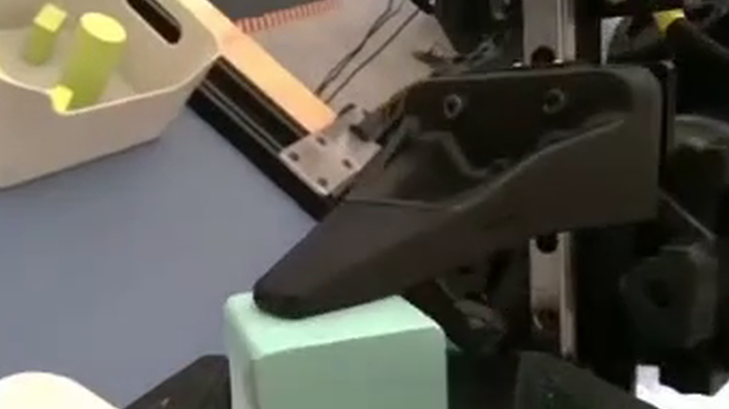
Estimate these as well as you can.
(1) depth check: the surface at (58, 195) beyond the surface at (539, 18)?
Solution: yes
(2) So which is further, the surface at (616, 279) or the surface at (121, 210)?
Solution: the surface at (121, 210)
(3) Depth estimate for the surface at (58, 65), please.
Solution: 0.484 m
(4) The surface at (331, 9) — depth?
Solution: 3.410 m
